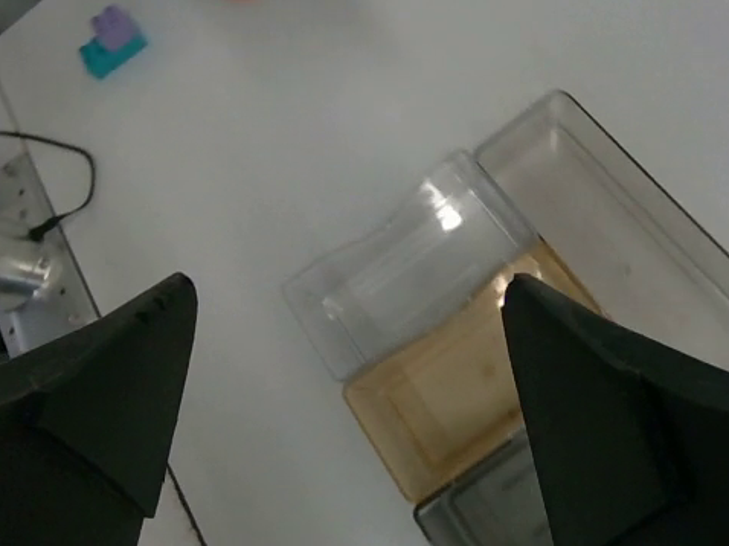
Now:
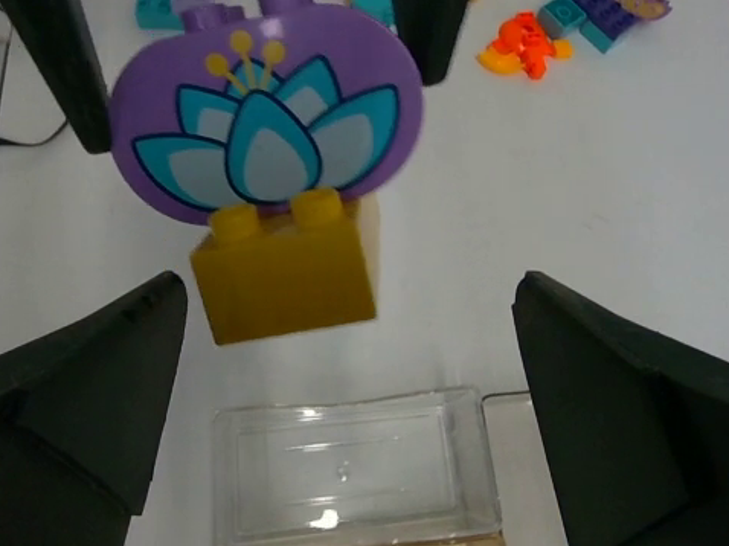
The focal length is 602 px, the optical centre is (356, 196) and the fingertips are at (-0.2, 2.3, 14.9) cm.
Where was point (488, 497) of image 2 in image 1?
[515, 217]
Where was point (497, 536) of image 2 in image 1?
[539, 240]
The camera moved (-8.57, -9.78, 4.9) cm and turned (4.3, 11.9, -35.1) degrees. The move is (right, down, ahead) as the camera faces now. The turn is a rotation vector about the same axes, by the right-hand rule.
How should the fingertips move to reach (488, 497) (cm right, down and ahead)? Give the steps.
Match in image 1: (515, 217)
Lens distortion: small
Without the rotation = (515, 217) rotated by (-4.3, -11.9, 35.1) degrees = (342, 308)
Parallax in y = 308 - 497 = -189 px
Pixels from centre = 308 - 196 = 112 px
Depth = (focal length * move down - pixels from centre * move ahead) / parallax = (602 * (-9.78) - 112 * 4.9) / (-189) = (-5887.56 - 548.8) / (-189) = -6436.36 / (-189) = 34.1 cm
Right of the camera ≈ 7.6 cm
Down from the camera ≈ 17.3 cm
Offset = (right, down, depth) - fingertips = (7.6, 17.3, 34.1) - (-0.2, 2.3, 14.9) = (7.8, 15.0, 19.2) cm
Between the fingers? no
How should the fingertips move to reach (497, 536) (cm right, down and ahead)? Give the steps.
Match in image 1: (539, 240)
Lens distortion: small
Without the rotation = (539, 240) rotated by (-4.3, -11.9, 35.1) degrees = (348, 340)
Parallax in y = 340 - 536 = -196 px
Pixels from centre = 340 - 196 = 144 px
Depth = (focal length * move down - pixels from centre * move ahead) / parallax = (602 * (-9.78) - 144 * 4.9) / (-196) = (-5887.56 - 705.6) / (-196) = -6593.16 / (-196) = 33.6 cm
Right of the camera ≈ 8.0 cm
Down from the camera ≈ 19.2 cm
Offset = (right, down, depth) - fingertips = (8.0, 19.2, 33.6) - (-0.2, 2.3, 14.9) = (8.2, 16.9, 18.7) cm
Between the fingers? no
